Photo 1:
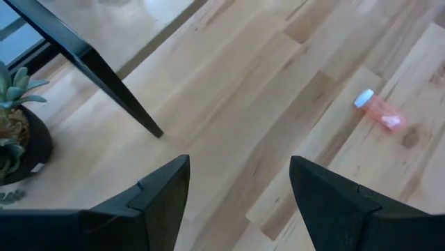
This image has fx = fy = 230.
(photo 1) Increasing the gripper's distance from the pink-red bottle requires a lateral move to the left.
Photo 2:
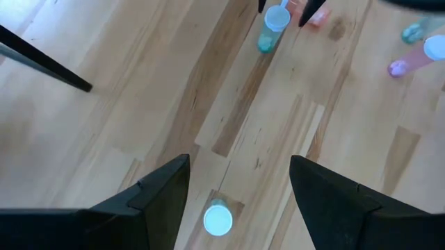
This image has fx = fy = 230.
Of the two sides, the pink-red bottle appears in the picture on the right.
